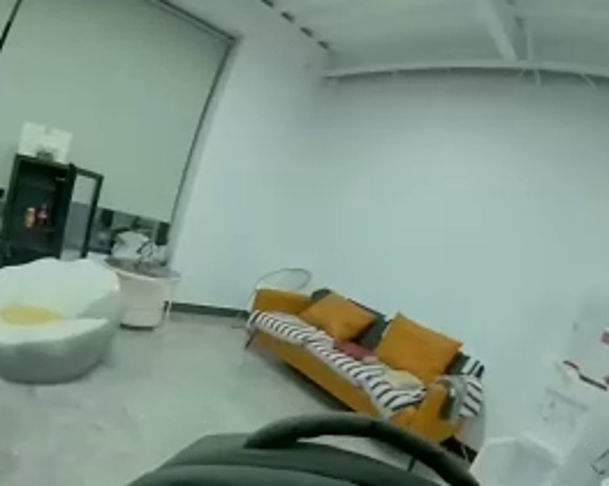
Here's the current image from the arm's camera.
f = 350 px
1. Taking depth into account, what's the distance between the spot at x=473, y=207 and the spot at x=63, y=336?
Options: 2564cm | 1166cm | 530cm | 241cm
241cm
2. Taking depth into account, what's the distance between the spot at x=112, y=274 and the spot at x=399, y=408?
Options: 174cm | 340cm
174cm
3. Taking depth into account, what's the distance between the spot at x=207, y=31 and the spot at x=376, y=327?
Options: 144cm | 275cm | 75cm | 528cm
275cm
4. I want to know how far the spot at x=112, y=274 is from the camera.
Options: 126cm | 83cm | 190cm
190cm
